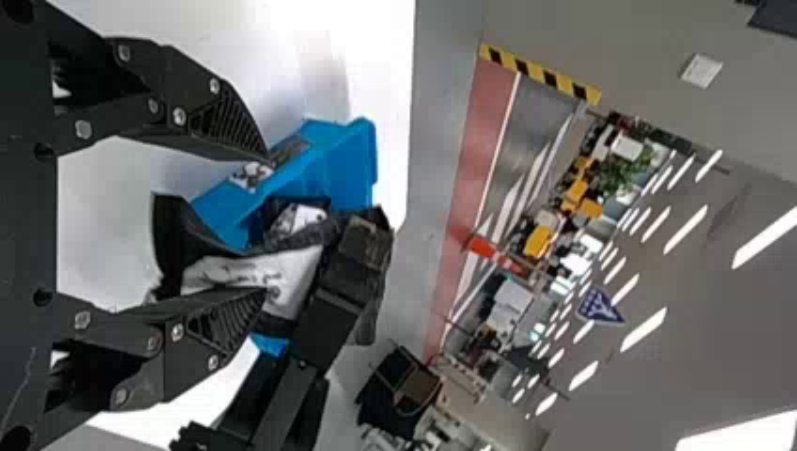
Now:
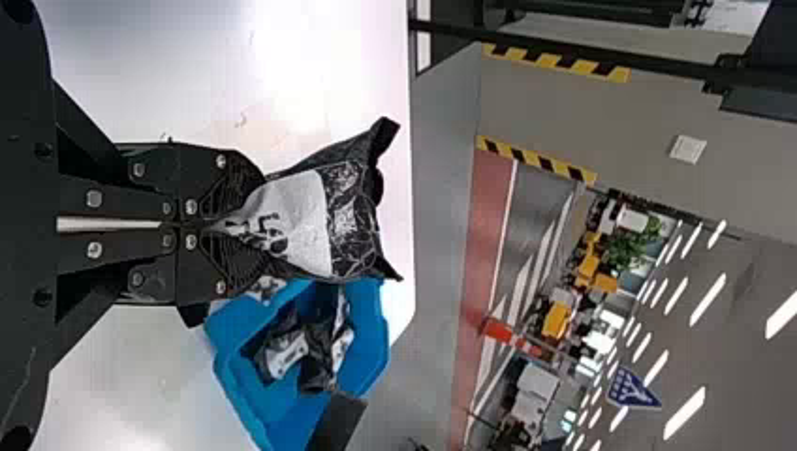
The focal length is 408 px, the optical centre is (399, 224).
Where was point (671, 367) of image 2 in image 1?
[640, 289]
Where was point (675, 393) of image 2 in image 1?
[639, 312]
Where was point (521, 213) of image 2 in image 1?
[517, 132]
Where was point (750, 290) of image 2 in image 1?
[728, 223]
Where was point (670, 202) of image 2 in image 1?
[669, 128]
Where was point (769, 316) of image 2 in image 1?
[738, 249]
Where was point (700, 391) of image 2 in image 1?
[661, 311]
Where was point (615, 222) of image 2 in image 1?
[609, 149]
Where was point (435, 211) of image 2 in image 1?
[430, 122]
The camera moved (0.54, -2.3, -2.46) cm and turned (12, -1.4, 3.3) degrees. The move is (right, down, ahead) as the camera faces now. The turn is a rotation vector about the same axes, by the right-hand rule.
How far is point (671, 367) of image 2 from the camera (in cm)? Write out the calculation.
Same point in image 1: (640, 289)
Lens distortion: small
Corrected for the turn = (640, 289) rotated by (-12, 1.4, -3.3) degrees = (674, 367)
Parallax in x = 674 - 671 = 3 px, too small to triangulate
Estimated depth: about 604.2 cm
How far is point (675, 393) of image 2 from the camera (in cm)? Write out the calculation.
Same point in image 1: (639, 312)
Lens distortion: small
Corrected for the turn = (639, 312) rotated by (-12, 1.4, -3.3) degrees = (677, 393)
Parallax in x = 677 - 675 = 2 px, too small to triangulate
Estimated depth: about 551.2 cm
